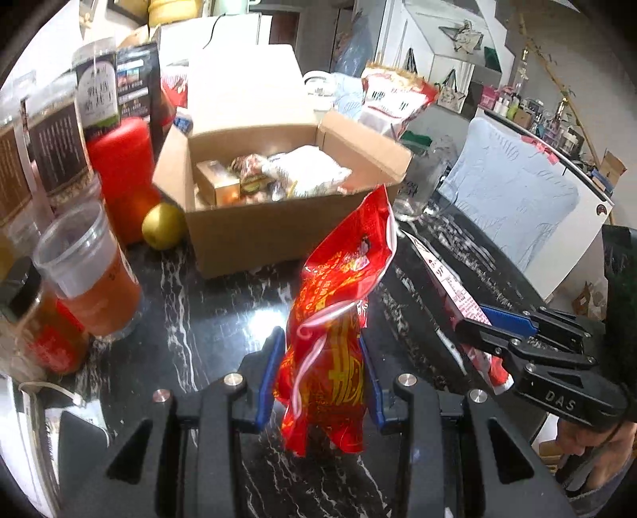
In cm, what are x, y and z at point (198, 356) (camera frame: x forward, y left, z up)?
(18.4, 10.3, -7.5)

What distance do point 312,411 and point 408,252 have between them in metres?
0.265

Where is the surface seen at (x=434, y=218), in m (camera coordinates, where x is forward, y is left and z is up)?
(0.386, -0.203, 0.088)

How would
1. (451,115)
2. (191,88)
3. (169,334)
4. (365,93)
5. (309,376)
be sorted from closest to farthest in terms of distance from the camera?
(309,376) → (169,334) → (191,88) → (365,93) → (451,115)

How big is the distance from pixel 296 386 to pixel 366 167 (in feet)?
0.991

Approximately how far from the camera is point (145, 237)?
0.228m

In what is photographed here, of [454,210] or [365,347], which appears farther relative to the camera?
[454,210]

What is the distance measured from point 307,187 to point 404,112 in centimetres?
29.0

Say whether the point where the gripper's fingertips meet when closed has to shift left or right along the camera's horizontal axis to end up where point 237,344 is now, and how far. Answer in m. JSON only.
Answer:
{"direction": "left", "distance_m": 0.070}

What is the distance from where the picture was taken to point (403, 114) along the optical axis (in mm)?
383

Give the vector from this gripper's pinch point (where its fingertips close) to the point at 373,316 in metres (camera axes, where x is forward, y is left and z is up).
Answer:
(0.106, -0.056, -0.012)

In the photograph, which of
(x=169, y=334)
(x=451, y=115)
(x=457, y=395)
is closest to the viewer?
(x=457, y=395)

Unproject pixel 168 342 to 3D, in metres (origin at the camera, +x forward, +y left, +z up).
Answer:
(0.186, 0.136, -0.066)

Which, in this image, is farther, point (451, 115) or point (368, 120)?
point (451, 115)

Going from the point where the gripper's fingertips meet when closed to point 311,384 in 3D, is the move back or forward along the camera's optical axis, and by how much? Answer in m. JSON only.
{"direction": "back", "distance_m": 0.039}

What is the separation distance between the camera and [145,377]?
158 millimetres

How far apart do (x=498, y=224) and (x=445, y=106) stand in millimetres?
2092

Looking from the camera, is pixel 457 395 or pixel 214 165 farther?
pixel 214 165

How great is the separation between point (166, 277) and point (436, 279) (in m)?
0.266

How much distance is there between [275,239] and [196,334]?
0.387 ft

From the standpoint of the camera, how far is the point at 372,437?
156 mm

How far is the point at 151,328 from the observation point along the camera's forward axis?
0.626ft

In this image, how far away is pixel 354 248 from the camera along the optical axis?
9.6 centimetres

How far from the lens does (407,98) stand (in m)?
0.374

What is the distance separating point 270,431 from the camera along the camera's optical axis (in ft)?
0.499

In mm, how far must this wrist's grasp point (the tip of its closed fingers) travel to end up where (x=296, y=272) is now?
139

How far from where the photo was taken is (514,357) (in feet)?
0.334
